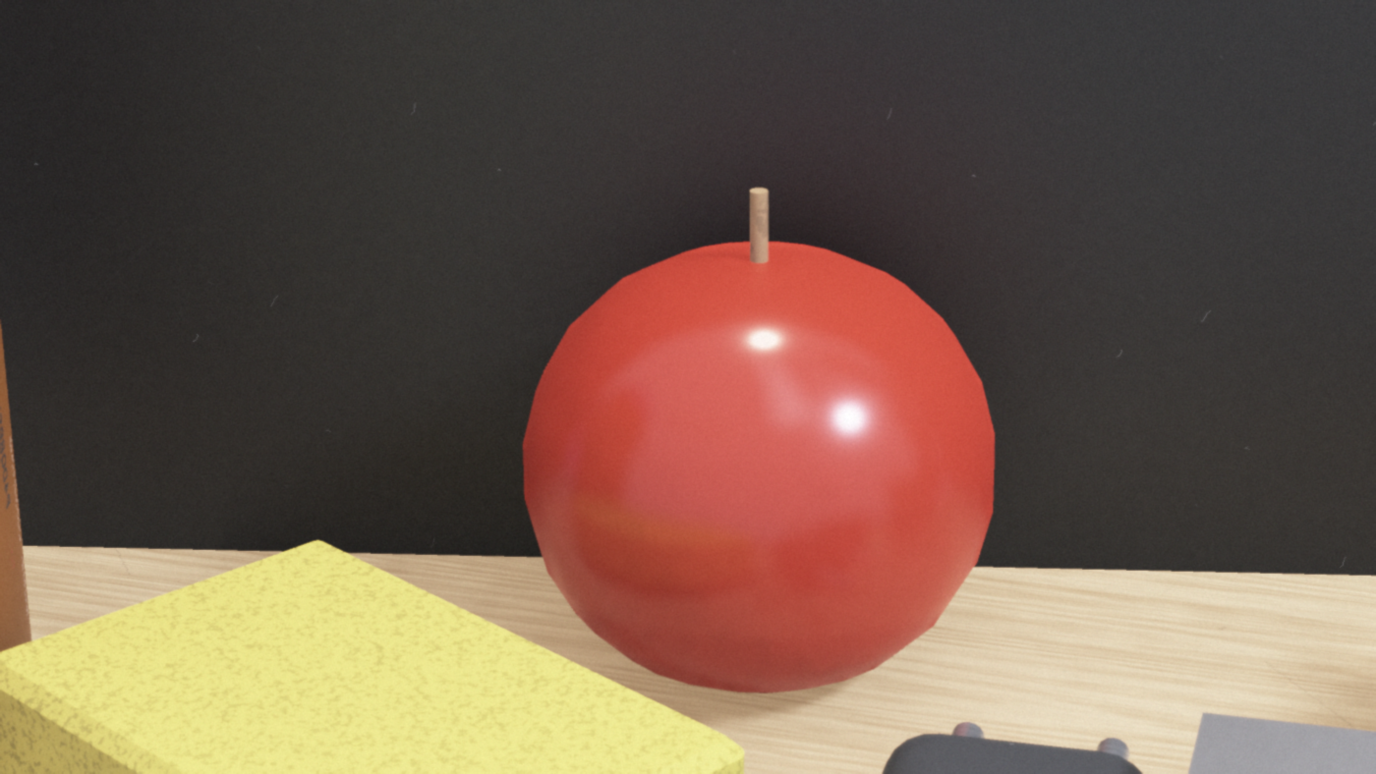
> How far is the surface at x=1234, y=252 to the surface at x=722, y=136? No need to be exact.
3 inches or so.
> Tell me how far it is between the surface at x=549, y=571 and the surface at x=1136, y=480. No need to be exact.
Best guess: 4 inches.
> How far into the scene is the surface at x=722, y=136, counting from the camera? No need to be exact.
About 18 inches.
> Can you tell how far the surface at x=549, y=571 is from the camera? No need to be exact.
Its depth is about 17 inches.
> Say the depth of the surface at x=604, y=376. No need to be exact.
Depth: 16 inches.
